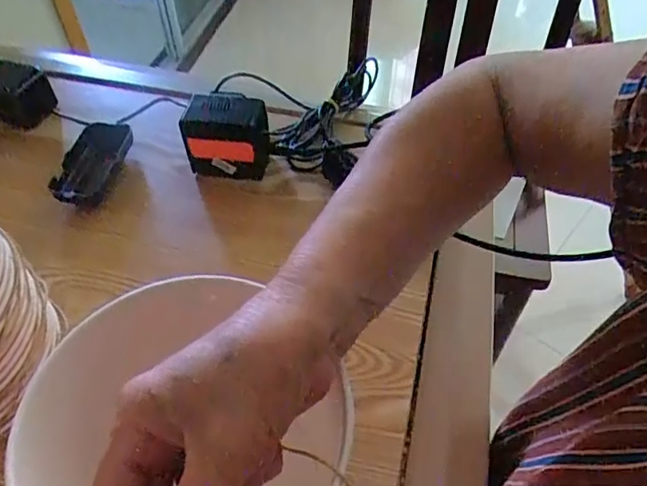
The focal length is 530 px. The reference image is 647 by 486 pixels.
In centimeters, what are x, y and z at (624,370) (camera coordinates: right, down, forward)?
(16.7, 7.1, 29.5)

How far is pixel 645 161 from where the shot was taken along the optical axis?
9.74 inches

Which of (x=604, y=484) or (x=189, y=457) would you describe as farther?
(x=604, y=484)

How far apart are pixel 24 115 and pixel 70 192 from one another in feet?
0.592

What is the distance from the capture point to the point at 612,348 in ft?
0.983

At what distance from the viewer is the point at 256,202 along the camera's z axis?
53.7cm

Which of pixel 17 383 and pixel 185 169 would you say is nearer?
pixel 17 383

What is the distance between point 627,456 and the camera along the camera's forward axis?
10.07 inches

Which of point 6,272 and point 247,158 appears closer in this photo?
point 6,272

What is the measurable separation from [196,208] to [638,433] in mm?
426

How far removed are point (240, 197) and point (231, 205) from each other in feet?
0.041

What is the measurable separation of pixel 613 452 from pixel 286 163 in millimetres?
398

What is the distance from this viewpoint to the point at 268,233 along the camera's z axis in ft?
1.689

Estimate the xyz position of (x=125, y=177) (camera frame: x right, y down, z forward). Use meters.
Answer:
(-0.209, -0.069, 0.561)

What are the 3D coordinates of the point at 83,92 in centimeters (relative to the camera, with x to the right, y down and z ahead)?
(-30.5, -19.1, 67.7)

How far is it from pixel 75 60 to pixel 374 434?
660mm

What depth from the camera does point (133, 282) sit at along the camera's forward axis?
0.479m

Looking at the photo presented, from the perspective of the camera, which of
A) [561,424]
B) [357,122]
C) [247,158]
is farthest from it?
[357,122]

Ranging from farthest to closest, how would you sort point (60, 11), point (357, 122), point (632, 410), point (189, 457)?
point (60, 11), point (357, 122), point (632, 410), point (189, 457)

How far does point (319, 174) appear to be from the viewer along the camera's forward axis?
0.563 meters

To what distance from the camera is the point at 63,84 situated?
2.247 ft

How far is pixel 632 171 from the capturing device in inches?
10.07

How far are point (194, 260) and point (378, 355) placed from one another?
19.7cm
